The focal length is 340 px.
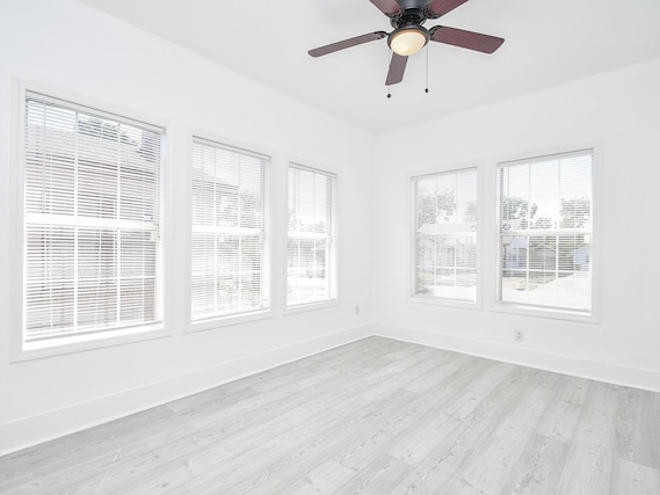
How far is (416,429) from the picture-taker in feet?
7.66

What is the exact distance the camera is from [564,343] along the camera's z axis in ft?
11.2

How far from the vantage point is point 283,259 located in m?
3.76

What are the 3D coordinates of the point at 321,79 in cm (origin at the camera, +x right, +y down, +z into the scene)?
(-8, -172, 343)

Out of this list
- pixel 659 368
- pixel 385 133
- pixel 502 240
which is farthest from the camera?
pixel 385 133

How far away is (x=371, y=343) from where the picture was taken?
4.49m

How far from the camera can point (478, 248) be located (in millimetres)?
3991

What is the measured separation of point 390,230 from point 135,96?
3.40 metres

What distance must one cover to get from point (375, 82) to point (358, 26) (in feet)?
2.92

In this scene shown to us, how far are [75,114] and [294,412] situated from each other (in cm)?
273

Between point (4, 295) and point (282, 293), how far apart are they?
221cm

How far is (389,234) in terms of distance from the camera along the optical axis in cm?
489

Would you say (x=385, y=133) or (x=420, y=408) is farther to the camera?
(x=385, y=133)

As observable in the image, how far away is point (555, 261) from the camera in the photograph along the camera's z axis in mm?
3546

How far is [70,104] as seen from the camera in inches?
94.6

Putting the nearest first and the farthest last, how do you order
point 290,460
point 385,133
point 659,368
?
point 290,460 → point 659,368 → point 385,133

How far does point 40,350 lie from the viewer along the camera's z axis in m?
2.23

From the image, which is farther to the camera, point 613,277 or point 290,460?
point 613,277

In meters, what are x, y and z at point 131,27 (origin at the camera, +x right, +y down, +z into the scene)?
(-1.53, -1.70, 2.63)

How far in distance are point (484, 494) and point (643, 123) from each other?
11.4 feet

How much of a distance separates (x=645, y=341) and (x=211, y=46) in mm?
4672

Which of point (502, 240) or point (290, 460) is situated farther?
point (502, 240)

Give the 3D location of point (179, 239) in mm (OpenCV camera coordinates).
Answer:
(-1290, -70, 2910)
